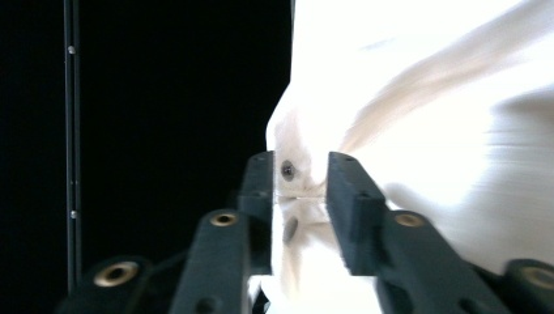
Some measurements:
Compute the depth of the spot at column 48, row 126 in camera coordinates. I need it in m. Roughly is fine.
Roughly 0.88m.
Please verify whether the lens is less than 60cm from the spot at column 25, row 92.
No.
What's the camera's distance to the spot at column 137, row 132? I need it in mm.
Roughly 1006mm.
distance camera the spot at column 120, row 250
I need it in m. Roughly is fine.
Roughly 1.04m.
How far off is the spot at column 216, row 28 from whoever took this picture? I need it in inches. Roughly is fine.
Roughly 41in.
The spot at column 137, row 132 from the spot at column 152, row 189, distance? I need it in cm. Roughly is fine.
Roughly 22cm.
